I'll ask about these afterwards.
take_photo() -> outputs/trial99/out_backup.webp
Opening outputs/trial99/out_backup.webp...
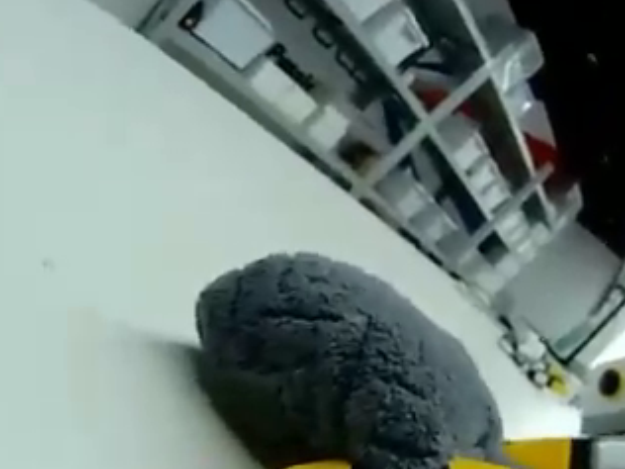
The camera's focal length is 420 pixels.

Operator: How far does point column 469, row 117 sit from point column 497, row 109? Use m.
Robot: approx. 0.64 m
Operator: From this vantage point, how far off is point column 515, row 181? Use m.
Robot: approx. 3.79 m
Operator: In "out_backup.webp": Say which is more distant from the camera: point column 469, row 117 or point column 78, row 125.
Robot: point column 469, row 117
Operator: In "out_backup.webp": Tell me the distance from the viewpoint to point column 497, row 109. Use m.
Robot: approx. 2.80 m
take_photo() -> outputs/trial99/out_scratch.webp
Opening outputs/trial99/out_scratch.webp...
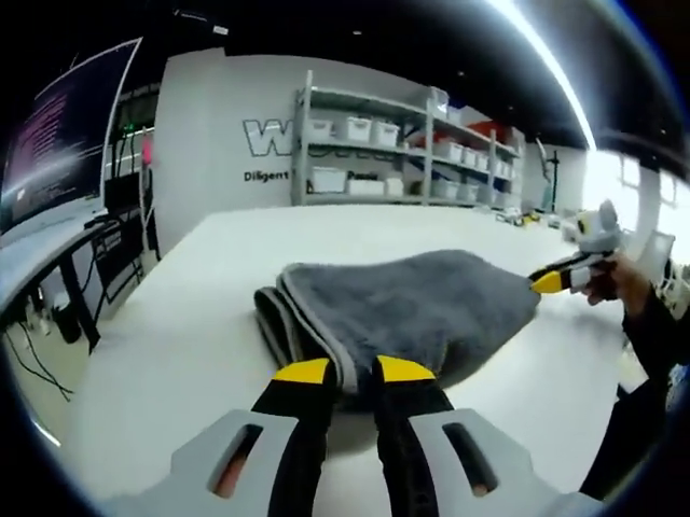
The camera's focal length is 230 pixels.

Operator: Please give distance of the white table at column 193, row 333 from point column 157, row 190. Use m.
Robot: approx. 2.63 m
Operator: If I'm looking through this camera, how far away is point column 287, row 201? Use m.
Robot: approx. 2.65 m
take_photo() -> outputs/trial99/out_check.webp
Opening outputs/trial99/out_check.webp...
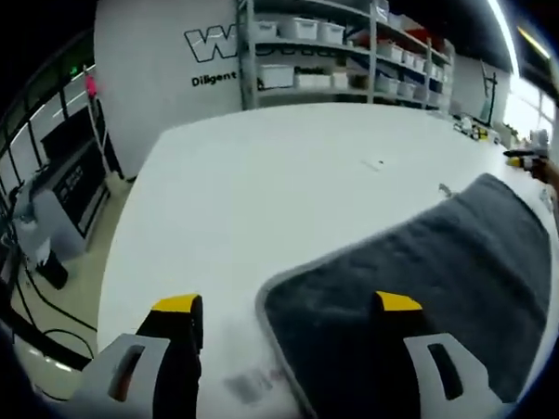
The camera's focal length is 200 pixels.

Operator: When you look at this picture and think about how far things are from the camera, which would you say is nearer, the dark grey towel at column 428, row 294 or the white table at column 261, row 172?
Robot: the dark grey towel
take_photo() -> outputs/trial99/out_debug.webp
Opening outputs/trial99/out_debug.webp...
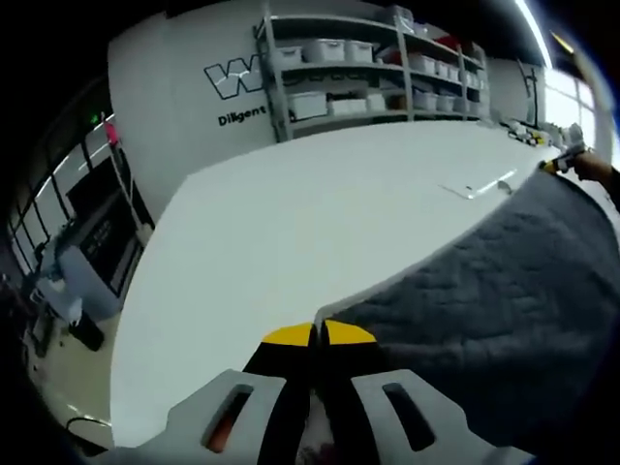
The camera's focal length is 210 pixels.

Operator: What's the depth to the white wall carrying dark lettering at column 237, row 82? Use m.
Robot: approx. 1.70 m
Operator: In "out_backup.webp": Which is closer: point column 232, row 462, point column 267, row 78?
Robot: point column 232, row 462
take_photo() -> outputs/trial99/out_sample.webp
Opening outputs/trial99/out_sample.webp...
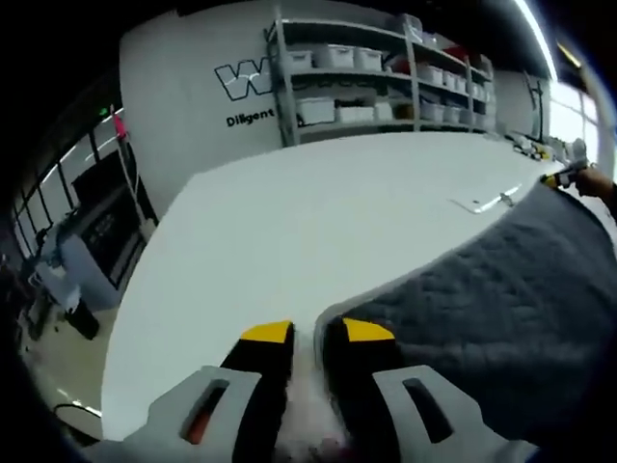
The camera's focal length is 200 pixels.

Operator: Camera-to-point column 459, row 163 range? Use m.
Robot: approx. 0.39 m
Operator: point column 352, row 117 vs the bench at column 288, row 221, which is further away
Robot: point column 352, row 117
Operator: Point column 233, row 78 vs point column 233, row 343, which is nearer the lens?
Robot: point column 233, row 343
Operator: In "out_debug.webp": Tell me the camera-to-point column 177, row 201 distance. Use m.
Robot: approx. 0.41 m
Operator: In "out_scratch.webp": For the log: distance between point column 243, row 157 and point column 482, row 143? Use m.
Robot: approx. 3.70 m
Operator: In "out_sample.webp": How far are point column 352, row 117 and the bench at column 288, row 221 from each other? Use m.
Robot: approx. 2.22 m
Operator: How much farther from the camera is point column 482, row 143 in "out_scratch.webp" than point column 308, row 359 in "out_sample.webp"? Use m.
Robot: 2.98 m
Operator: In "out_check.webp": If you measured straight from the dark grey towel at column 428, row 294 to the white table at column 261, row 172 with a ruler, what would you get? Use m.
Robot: approx. 0.29 m
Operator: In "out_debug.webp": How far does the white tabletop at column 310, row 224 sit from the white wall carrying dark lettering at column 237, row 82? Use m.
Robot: approx. 2.33 m
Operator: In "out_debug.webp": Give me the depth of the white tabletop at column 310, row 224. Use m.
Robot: approx. 0.23 m
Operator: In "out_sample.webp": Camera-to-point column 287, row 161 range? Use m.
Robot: approx. 0.51 m
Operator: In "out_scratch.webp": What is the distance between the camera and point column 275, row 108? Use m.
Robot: approx. 2.19 m
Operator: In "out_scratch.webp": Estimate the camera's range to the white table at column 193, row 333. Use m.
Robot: approx. 0.19 m
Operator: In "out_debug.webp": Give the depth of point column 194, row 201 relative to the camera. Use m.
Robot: approx. 0.37 m
